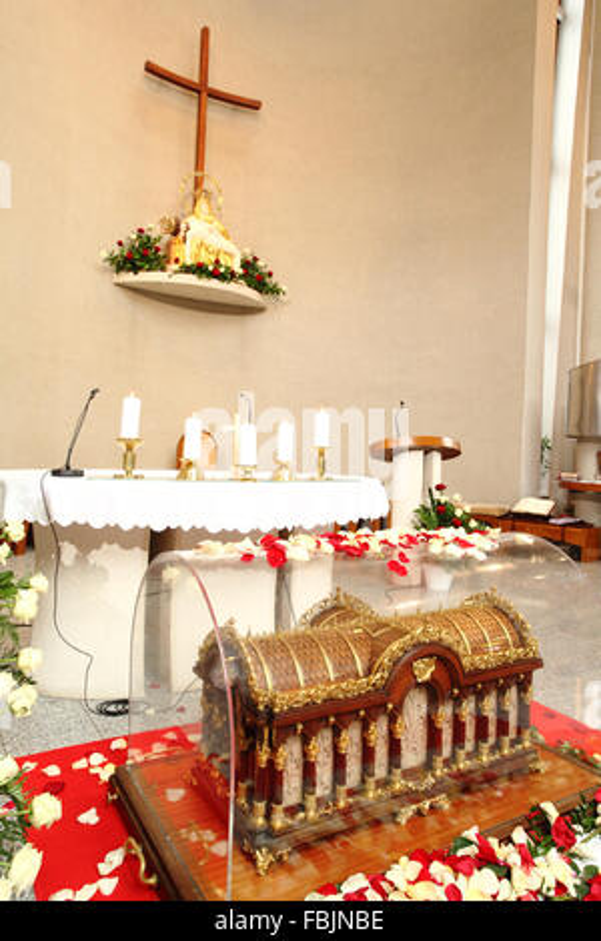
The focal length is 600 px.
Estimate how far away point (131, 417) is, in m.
2.574
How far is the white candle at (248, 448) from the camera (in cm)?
290.2
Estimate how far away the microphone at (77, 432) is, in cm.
251.8
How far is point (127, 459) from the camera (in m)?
2.604
